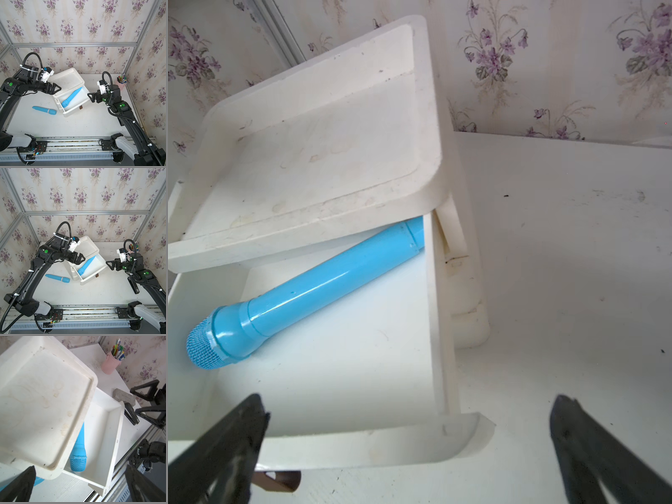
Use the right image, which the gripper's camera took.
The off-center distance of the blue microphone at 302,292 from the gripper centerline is 3.5 inches to the left.
